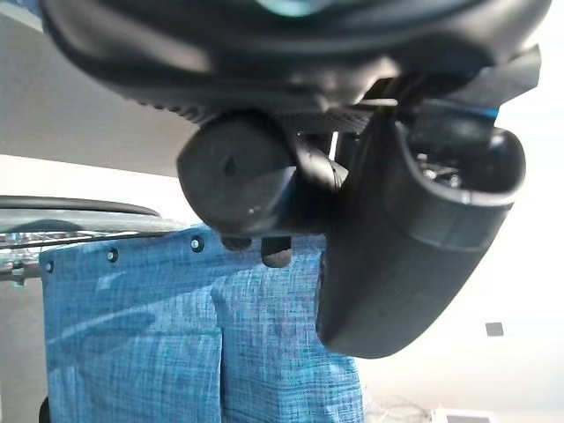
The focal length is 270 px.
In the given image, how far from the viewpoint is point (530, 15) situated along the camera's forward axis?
1.51 inches

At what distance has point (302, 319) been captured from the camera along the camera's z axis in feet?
0.54

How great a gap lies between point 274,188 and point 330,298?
1.30 inches

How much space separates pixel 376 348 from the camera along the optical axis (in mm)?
74

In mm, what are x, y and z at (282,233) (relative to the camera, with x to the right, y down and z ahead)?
(-3, 3, 68)

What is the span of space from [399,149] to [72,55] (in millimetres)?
60

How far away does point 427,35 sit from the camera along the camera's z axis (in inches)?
1.67

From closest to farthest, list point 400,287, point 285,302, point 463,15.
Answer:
point 463,15 → point 400,287 → point 285,302

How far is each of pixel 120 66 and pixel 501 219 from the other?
0.08m

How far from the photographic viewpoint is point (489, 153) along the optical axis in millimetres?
55

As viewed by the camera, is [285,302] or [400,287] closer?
[400,287]

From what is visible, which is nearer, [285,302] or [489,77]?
[489,77]

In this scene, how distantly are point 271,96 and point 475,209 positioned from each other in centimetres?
4.4

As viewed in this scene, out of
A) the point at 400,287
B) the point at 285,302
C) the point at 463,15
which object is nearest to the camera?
the point at 463,15

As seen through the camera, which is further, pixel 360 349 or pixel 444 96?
pixel 360 349

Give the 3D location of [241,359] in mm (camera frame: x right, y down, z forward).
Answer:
(-34, 88, 172)

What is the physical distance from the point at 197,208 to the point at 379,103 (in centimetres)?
5.0

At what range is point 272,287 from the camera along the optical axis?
175mm

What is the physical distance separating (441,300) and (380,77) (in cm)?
5.1

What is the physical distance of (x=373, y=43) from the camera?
4.3cm

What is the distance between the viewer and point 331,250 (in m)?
0.07

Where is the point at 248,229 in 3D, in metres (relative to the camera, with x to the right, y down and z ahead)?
(-0.011, 0.002, 0.063)

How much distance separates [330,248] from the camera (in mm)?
71
